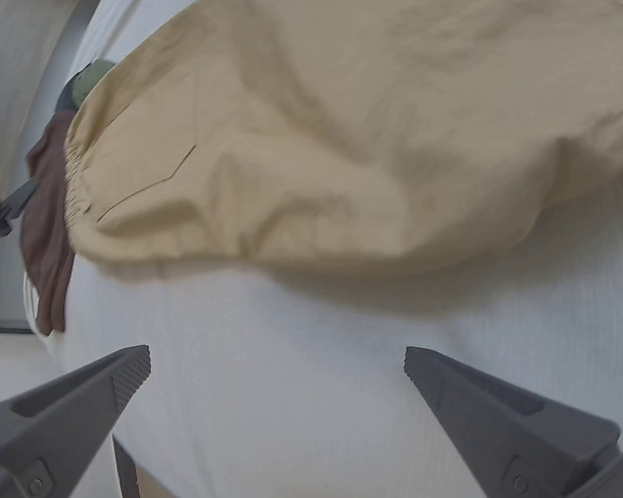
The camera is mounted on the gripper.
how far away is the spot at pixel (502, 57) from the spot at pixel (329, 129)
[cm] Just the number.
9.3

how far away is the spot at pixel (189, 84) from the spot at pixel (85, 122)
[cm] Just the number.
15.8

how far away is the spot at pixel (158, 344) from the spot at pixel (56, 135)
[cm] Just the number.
45.8

